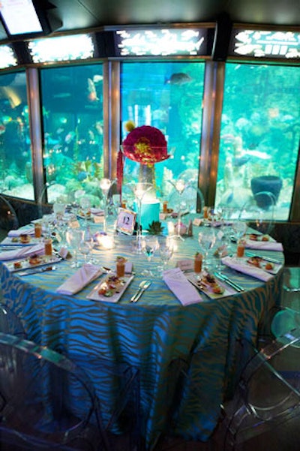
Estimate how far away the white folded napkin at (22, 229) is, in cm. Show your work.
Edge pixels: (7, 233), (34, 229)
True size ≈ 21.3 cm
Size in pixels = sqrt((34 - 7)^2 + (233 - 229)^2) = 27 px
Focal length ≈ 310 px
Depth = focal length * true size / size in pixels = 310 * 21.3 / 27 = 244.6 cm
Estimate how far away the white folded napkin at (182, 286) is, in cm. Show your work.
Edge pixels: (166, 269), (194, 303)
True size ≈ 23.5 cm
Size in pixels = sqrt((194 - 166)^2 + (303 - 269)^2) = 44 px
Depth = focal length * true size / size in pixels = 310 * 23.5 / 44 = 165.6 cm
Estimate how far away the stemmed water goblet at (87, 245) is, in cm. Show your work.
Edge pixels: (87, 227), (84, 262)
True size ≈ 21.6 cm
Size in pixels = sqrt((87 - 84)^2 + (262 - 227)^2) = 35 px
Depth = focal length * true size / size in pixels = 310 * 21.6 / 35 = 191.3 cm
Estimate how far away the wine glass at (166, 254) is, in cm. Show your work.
Edge pixels: (166, 238), (165, 269)
True size ≈ 18.3 cm
Size in pixels = sqrt((166 - 165)^2 + (269 - 238)^2) = 31 px
Depth = focal length * true size / size in pixels = 310 * 18.3 / 31 = 183.0 cm
